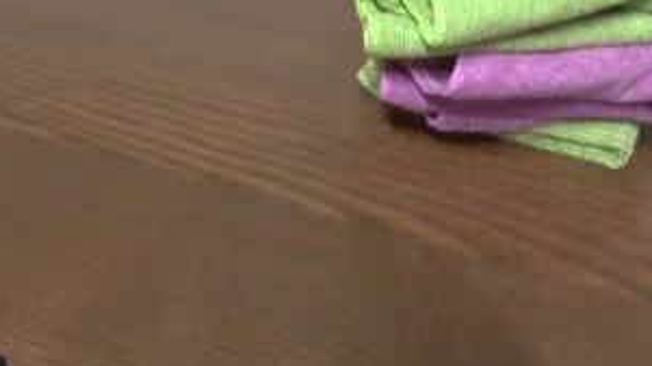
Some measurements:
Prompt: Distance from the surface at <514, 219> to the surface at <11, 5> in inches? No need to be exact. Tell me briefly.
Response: Around 14 inches.

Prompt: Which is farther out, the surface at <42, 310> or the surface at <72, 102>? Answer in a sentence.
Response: That would be the surface at <72, 102>.

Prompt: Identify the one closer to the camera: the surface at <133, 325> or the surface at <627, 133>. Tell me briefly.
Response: The surface at <133, 325>, I think.

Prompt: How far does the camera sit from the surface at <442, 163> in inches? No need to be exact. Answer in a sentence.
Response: That's 14 inches.

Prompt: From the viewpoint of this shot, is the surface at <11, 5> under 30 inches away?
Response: Yes.

